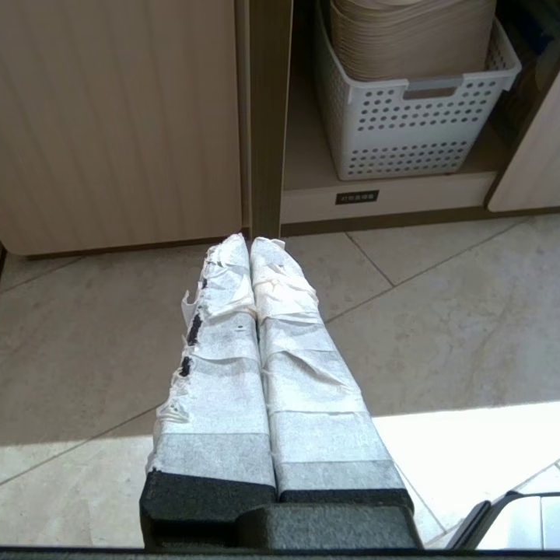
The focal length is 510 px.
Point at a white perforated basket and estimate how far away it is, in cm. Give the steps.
Location: (400, 133)
Edges: (317, 93), (493, 105)
Size in pixels = √((493 − 317)² + (105 − 93)²) = 176 px
Physical size ≈ 28.0 cm
Distance = focal length × physical size / size in pixels = 510 × 28.0 / 176 = 81.1 cm
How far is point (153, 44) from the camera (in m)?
0.593
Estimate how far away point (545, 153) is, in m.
0.758
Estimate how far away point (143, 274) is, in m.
0.907
